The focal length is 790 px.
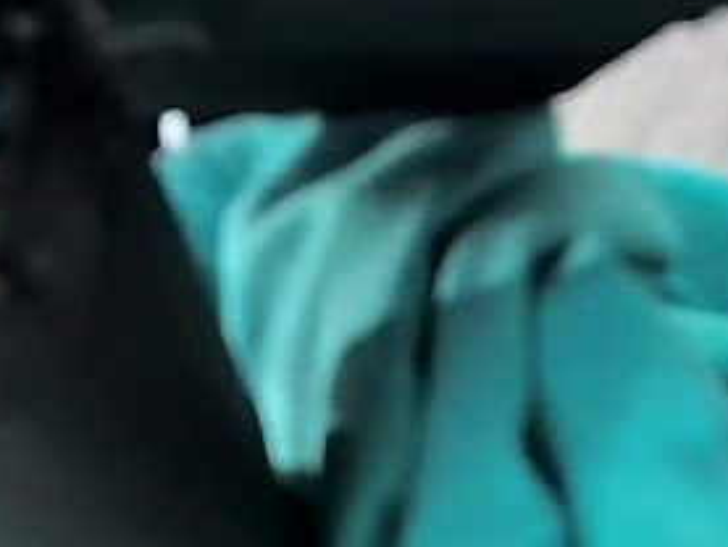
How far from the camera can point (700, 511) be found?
0.074 meters

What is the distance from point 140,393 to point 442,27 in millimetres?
46

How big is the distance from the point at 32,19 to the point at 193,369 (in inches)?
1.31

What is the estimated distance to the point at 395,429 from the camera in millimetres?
73

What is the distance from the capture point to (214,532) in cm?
7.8

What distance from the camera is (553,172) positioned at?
8.2 cm

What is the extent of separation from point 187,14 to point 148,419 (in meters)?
0.036

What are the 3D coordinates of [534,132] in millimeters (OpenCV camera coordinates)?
(18, -15, 85)

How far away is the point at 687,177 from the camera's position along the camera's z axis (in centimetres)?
14.1

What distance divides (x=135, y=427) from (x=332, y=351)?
0.063ft

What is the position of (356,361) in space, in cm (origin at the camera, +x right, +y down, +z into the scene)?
(-0.1, 0.8, 7.2)

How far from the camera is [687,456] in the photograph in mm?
74

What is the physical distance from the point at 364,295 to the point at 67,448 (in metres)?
0.029

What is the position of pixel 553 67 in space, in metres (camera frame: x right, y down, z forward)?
(0.021, -0.023, 0.091)

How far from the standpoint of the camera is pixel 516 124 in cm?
8.5

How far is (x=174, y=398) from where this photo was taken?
7.3 cm

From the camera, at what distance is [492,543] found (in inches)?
2.87

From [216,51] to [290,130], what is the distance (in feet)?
0.064
